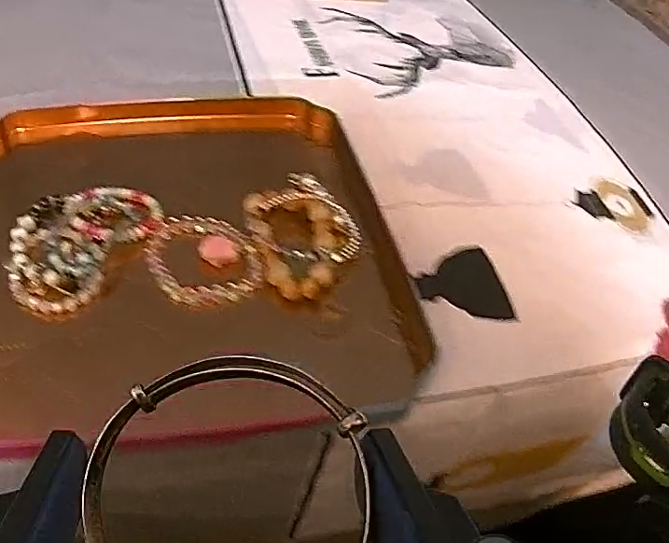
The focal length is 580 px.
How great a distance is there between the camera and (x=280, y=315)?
294mm

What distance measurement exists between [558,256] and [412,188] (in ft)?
0.355

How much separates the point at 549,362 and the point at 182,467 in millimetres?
202

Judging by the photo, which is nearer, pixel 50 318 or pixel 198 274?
pixel 50 318

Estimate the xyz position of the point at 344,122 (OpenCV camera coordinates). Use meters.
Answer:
(0.010, -0.112, 0.425)

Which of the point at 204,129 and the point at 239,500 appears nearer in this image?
the point at 239,500

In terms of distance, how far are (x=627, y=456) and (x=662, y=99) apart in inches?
23.40

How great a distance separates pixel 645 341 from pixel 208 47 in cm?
42.4

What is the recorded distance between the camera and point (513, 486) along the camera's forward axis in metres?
0.397

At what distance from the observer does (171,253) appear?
1.013ft

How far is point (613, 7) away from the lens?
815 mm

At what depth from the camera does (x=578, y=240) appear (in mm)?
380

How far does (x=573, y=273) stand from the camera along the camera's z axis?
14.00 inches

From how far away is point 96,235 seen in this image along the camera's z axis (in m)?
0.302

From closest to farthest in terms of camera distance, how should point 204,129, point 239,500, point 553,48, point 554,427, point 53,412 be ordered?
point 53,412 → point 239,500 → point 554,427 → point 204,129 → point 553,48

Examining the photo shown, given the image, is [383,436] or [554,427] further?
[554,427]

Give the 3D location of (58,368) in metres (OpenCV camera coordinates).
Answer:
(-0.131, 0.047, 0.249)

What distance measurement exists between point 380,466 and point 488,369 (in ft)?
0.653

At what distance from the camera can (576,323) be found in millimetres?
328

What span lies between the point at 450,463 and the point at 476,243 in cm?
13.5

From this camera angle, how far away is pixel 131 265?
0.298 metres

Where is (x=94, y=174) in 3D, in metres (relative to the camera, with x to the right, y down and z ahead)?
(-0.153, -0.064, 0.345)

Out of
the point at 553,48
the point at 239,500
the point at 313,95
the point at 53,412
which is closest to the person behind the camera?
the point at 53,412
